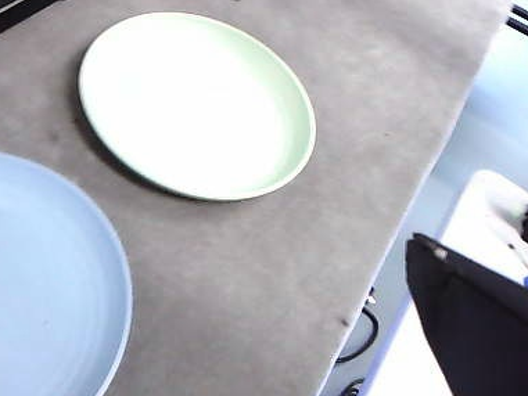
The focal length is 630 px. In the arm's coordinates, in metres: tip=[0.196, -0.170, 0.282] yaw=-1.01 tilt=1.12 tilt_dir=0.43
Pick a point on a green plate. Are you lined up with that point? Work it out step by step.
Green plate: at (197, 105)
Spot straight below the gripper: below the picture
Gap right in the picture ≈ 0.069 m
Gap up in the picture ≈ 0.320 m
Picture right, in the arm's axes = (cos(yaw), sin(yaw)) = (cos(-1.01), sin(-1.01)) = (0.532, -0.847)
Picture up, in the arm's axes = (-sin(yaw), cos(yaw)) = (0.847, 0.532)
Move = gap right * picture right + gap up * picture up = 0.069 * (0.532, -0.847) + 0.320 * (0.847, 0.532) = (0.308, 0.112) m
New position = tip + move = (0.196, -0.170) + (0.308, 0.112) = (0.504, -0.058) m
Length of the move = sqrt(0.308^2 + 0.112^2) = 0.328 m
Lined up (within 0.02 m)? 0.328 >= 0.02, so no
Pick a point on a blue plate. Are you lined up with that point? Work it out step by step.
Blue plate: at (40, 297)
Spot straight below the gripper: below the picture
Gap right in the picture ≈ -0.033 m
Gap up in the picture ≈ 0.130 m
Picture right, in the arm's axes = (cos(yaw), sin(yaw)) = (cos(-1.01), sin(-1.01)) = (0.532, -0.847)
Picture up, in the arm's axes = (-sin(yaw), cos(yaw)) = (0.847, 0.532)
Move = gap right * picture right + gap up * picture up = -0.033 * (0.532, -0.847) + 0.130 * (0.847, 0.532) = (0.093, 0.097) m
New position = tip + move = (0.196, -0.170) + (0.093, 0.097) = (0.289, -0.073) m
Length of the move = sqrt(0.093^2 + 0.097^2) = 0.134 m
Lined up (within 0.02 m)? 0.134 >= 0.02, so no
